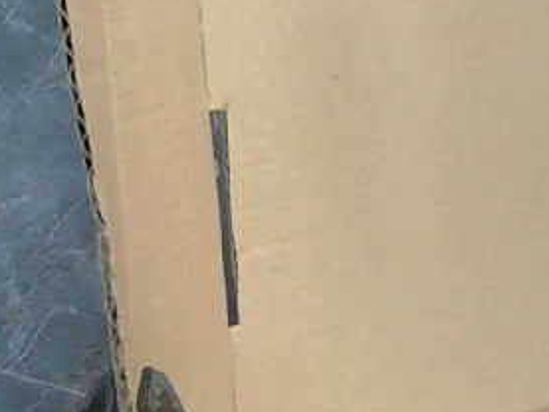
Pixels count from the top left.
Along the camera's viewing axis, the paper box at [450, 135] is 22.0 centimeters out.
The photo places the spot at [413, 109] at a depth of 21.3 centimeters.
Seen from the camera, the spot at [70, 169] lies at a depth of 27.8 centimeters.
